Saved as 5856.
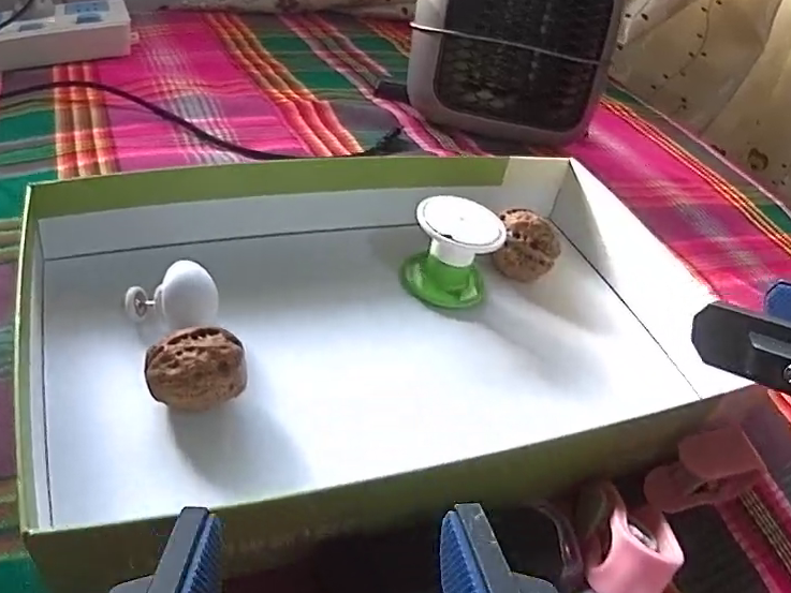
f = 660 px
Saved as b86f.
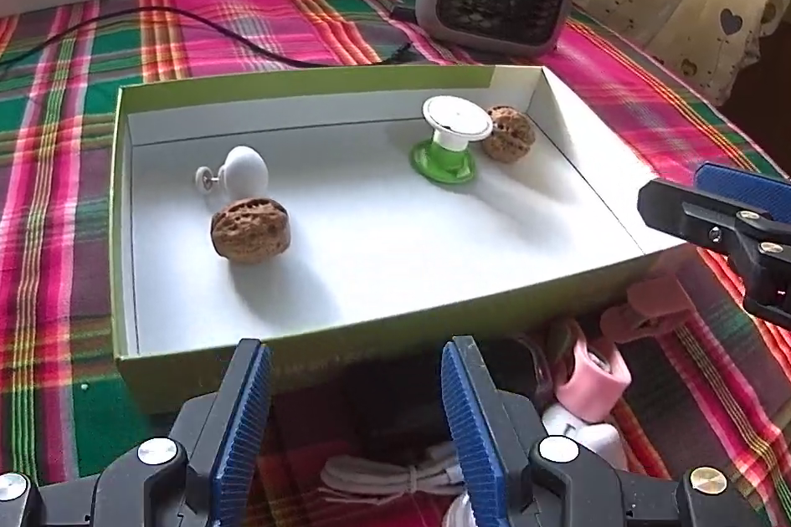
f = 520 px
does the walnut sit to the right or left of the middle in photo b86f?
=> left
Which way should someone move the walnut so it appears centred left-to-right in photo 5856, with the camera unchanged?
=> right
